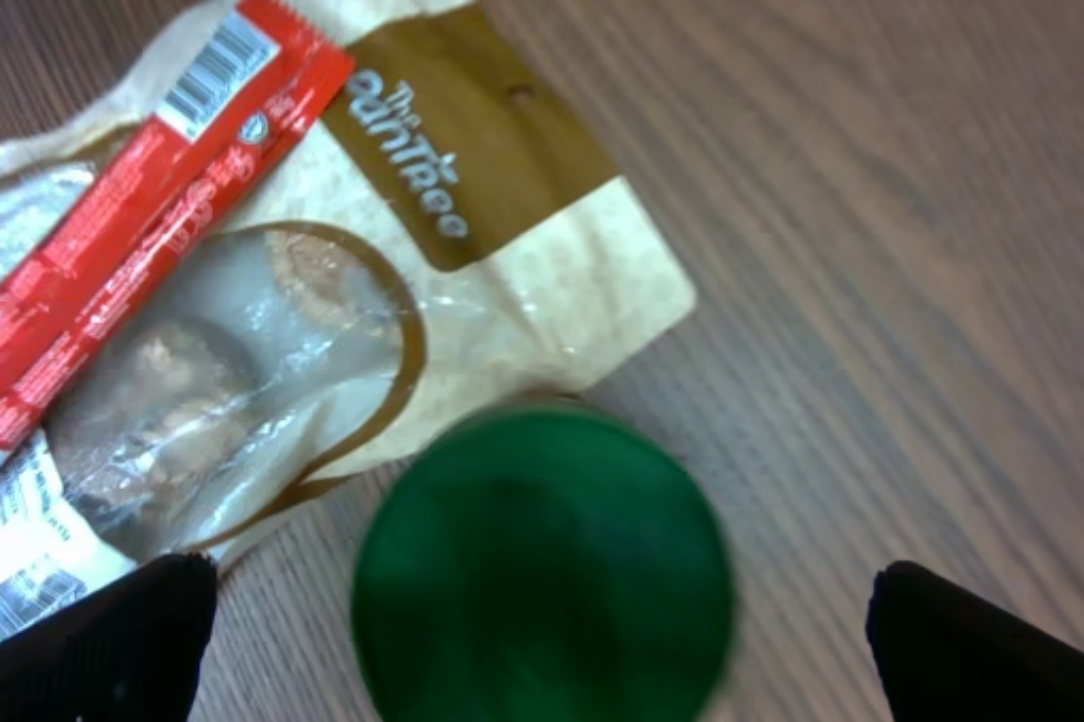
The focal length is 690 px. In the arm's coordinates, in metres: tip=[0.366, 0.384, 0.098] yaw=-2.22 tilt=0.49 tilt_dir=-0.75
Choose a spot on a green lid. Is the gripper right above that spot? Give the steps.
Green lid: pixel (543, 595)
Where the gripper would land: (537, 562)
Error right in the image ≈ 0.001 m
Error up in the image ≈ -0.005 m
Image right, in the arm's axes = (cos(yaw), sin(yaw)) = (cos(-2.22), sin(-2.22)) = (-0.605, -0.797)
Image up, in the arm's axes = (-sin(yaw), cos(yaw)) = (0.797, -0.605)
Move = error right × image right + error up × image up = 0.001 × (-0.605, -0.797) + (-0.005) × (0.797, -0.605) = (-0.005, 0.002) m
Target = tip + move = (0.366, 0.384) + (-0.005, 0.002) = (0.361, 0.386) m
Length of the move = √((-0.005)² + 0.002²) = 0.005 m
Lined up (within 0.02 m)? 0.005 < 0.02, so yes
